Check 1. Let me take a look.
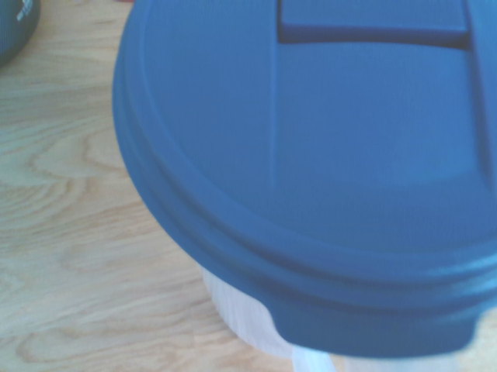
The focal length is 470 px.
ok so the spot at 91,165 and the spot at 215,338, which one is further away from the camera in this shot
spot at 91,165
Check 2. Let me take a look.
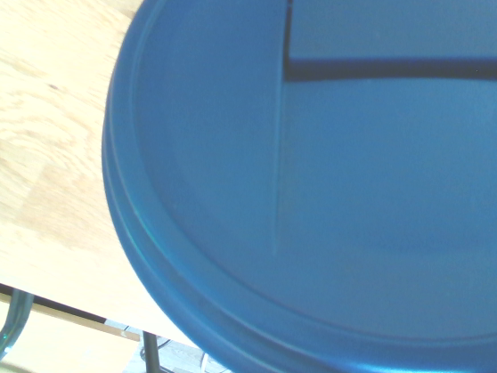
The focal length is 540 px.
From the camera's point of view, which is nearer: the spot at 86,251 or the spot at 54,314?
spot at 86,251
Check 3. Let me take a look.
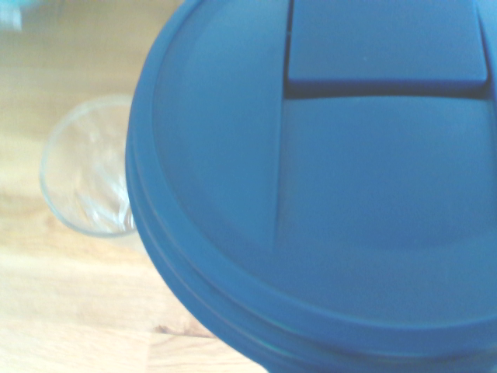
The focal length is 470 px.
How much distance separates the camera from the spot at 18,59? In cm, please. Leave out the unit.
44.2
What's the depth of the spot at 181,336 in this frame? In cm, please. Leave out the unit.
38.0
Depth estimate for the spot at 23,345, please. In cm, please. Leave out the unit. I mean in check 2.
58.9
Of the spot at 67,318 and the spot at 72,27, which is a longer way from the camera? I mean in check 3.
spot at 72,27
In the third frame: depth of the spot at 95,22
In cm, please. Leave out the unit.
45.1
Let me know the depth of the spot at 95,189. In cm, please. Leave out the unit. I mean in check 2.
37.6
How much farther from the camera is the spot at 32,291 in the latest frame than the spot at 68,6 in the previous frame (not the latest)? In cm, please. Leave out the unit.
7.5
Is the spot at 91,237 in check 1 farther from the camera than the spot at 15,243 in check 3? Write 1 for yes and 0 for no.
0
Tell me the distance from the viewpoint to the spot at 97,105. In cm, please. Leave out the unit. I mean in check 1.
35.3
